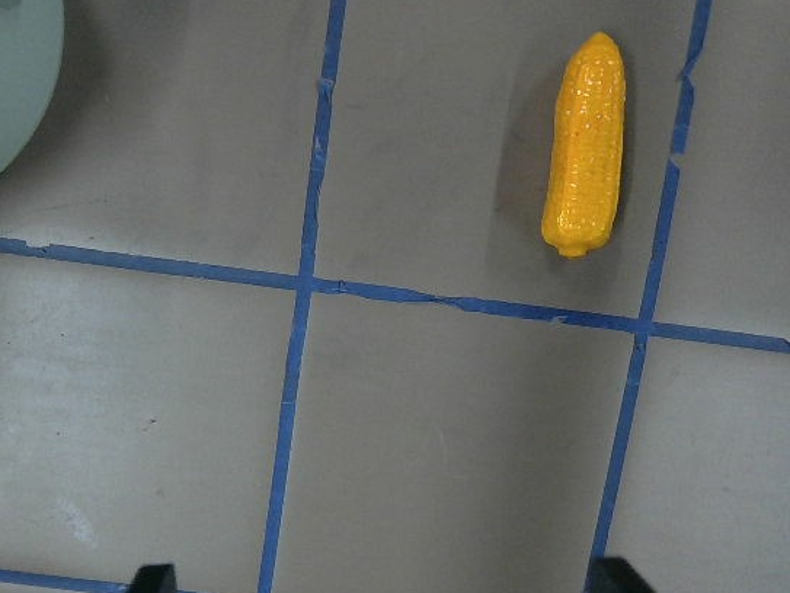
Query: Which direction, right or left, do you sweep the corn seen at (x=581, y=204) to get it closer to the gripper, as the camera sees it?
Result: Left
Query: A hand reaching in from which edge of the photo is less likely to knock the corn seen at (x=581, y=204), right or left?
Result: Left
